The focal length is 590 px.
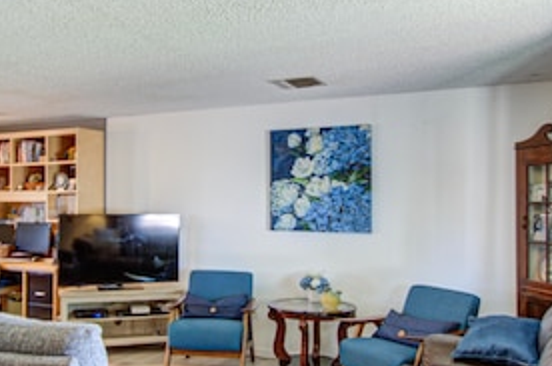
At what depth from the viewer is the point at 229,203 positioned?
5522 mm

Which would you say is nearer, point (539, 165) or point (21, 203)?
point (539, 165)

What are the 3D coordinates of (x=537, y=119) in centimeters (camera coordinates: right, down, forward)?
(194, -48, 453)

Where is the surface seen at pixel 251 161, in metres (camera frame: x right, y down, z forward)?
(-0.25, -0.20, 5.45)

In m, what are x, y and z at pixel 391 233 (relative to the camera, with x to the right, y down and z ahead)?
(0.94, 0.42, 4.92)

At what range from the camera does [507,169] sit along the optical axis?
461cm

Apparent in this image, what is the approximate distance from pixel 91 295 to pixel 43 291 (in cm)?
83

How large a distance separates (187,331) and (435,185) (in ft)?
7.50

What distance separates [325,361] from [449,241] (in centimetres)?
143

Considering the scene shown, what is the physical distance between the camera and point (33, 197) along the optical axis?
627 cm

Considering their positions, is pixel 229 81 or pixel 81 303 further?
pixel 81 303

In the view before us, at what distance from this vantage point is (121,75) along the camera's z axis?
4.06 m

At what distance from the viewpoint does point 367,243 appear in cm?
499

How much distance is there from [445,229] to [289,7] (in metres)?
2.68

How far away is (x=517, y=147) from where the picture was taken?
4.36m

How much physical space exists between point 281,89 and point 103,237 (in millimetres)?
2283

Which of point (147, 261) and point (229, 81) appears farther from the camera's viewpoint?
point (147, 261)

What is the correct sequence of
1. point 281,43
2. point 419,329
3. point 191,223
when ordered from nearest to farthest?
point 281,43
point 419,329
point 191,223

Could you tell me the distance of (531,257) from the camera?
4.21 meters

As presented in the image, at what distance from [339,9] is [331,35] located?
43 cm

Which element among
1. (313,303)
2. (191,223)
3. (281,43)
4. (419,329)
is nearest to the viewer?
(281,43)

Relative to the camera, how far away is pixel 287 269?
207 inches

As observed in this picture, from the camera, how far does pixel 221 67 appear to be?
3870 mm
